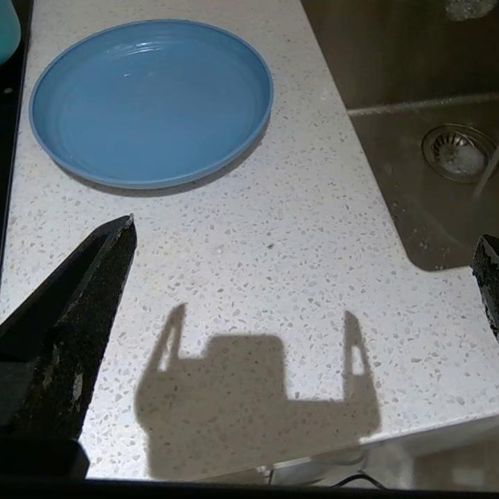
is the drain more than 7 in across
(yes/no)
No
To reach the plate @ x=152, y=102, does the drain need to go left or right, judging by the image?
left
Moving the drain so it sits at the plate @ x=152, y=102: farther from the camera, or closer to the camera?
closer
